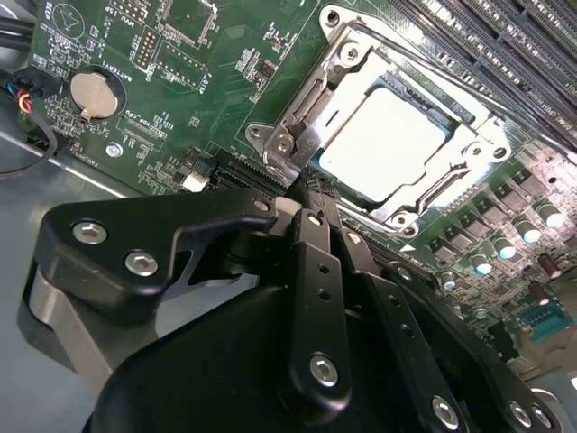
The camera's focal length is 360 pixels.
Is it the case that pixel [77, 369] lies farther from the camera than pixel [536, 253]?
No.

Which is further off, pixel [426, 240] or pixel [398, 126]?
pixel [426, 240]

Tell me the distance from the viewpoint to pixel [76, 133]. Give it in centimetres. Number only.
16.8

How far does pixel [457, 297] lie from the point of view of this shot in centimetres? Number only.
21.5

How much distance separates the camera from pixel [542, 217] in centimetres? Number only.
17.1

